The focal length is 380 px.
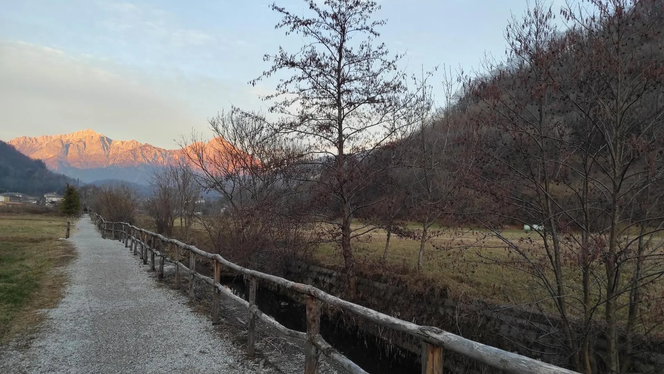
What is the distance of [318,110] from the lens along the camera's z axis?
1109cm

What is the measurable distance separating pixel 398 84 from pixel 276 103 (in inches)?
139

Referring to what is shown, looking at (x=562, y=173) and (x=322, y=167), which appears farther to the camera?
(x=322, y=167)

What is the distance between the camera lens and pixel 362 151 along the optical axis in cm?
1095

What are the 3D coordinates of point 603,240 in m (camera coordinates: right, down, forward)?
(3.40, 0.67, 4.80)

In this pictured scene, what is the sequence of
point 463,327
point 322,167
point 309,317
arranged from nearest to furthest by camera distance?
point 309,317
point 463,327
point 322,167

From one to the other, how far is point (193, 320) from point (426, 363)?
5296mm

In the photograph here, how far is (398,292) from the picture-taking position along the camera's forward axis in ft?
34.7

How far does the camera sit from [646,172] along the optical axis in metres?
5.04

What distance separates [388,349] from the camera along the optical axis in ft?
30.6

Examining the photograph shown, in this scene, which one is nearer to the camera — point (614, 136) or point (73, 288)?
point (614, 136)

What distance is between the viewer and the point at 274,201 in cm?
1162

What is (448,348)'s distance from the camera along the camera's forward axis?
9.10ft

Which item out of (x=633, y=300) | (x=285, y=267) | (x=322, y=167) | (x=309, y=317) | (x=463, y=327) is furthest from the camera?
(x=285, y=267)

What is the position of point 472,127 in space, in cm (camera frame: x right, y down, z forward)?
(255, -108, 696)

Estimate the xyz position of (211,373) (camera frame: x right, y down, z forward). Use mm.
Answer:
(-1488, 2309, 4754)

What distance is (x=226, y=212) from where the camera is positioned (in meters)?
18.4

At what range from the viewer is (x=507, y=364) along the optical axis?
7.77 feet

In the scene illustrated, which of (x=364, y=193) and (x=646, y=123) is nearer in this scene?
(x=646, y=123)

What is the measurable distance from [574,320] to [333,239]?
6391 mm

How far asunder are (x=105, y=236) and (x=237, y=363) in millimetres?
29083

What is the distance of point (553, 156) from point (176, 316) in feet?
23.5

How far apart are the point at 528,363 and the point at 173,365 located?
4.39 meters
